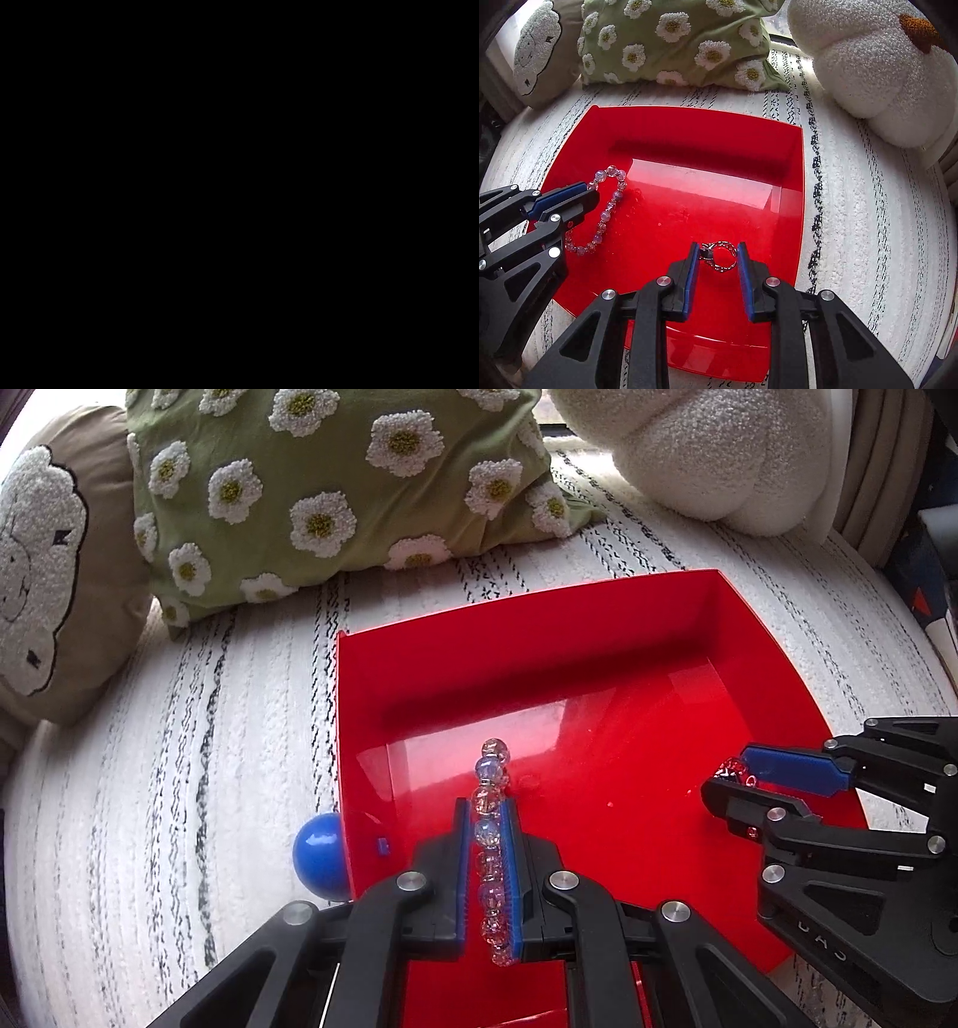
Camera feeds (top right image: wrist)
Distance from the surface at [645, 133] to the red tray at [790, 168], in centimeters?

The direct distance between the red tray at [790, 168] and the surface at [645, 133] works out to 14.2cm.

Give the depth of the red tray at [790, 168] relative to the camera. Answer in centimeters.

Looking through the camera, the red tray at [790, 168] is about 14.6cm away.

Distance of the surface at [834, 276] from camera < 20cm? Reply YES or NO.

YES

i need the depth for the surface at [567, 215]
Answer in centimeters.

The surface at [567, 215] has a depth from the camera of 9.4cm.

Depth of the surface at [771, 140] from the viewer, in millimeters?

Seen from the camera, the surface at [771, 140] lies at a depth of 144mm.

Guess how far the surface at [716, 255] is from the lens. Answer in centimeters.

Measured from the camera, the surface at [716, 255] is 14.3cm away.

